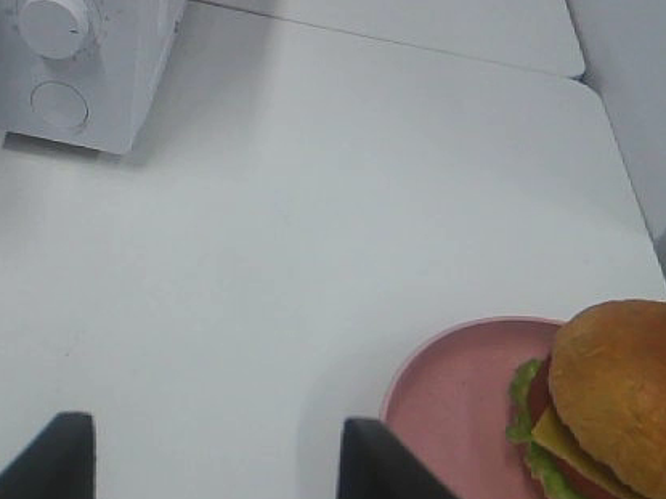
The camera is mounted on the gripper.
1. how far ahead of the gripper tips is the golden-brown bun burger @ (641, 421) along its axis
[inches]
8.1 inches
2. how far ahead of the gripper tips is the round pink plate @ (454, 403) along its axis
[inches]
10.6 inches
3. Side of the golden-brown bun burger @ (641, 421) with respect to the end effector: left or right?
Right
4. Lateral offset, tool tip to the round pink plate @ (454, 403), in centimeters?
Right: 12.8 centimeters
